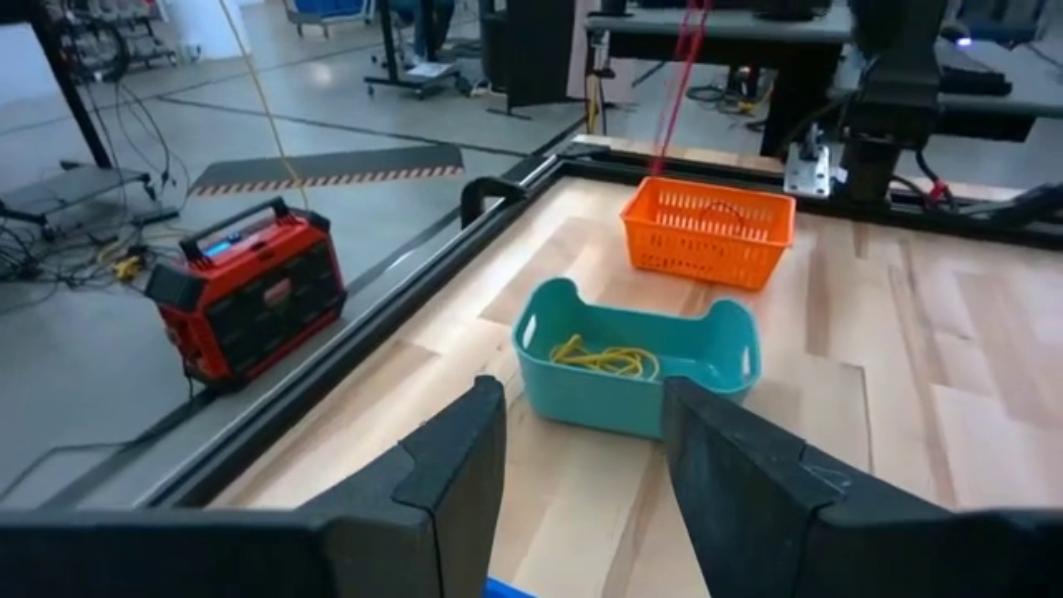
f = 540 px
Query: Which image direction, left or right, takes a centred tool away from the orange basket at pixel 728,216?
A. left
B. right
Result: A. left
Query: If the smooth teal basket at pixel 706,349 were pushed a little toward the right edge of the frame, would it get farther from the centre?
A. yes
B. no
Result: A. yes
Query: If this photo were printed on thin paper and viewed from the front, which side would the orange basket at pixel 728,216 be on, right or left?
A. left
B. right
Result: B. right
